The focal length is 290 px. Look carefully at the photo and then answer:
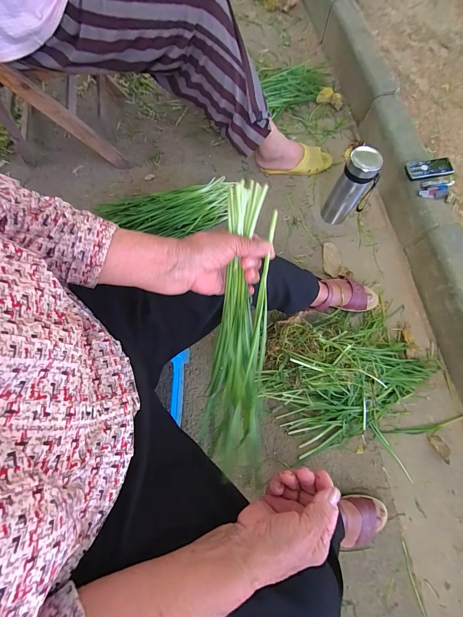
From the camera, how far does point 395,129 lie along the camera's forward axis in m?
0.934

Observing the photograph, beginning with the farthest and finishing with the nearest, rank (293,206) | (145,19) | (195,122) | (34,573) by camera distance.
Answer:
(195,122)
(293,206)
(145,19)
(34,573)

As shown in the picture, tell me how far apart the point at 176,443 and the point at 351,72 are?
1.419 meters

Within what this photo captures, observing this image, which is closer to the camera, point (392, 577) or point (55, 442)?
point (55, 442)

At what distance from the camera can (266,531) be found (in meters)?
0.283

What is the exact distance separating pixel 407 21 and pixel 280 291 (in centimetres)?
140.9

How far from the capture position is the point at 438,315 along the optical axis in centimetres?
83.0

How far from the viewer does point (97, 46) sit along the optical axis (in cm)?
62.4

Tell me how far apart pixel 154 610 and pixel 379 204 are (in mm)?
1112

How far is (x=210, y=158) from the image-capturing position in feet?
3.380

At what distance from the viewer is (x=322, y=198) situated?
40.00 inches

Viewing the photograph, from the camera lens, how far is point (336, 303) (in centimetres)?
80.5

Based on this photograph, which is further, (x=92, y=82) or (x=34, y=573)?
(x=92, y=82)

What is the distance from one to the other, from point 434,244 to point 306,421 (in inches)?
23.64

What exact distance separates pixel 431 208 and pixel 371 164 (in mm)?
234

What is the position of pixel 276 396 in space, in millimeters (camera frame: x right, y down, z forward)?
(115, 226, 745)

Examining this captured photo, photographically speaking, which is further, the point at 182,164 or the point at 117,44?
the point at 182,164

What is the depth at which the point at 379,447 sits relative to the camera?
0.745m

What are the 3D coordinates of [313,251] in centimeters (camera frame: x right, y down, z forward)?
(26.2, -18.1, 92.5)

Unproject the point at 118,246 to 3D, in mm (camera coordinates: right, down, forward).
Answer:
(-119, -65, 307)

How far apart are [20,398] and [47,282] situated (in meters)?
0.098

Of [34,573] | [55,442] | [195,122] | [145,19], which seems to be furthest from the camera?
[195,122]

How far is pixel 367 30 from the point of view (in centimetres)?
113.6
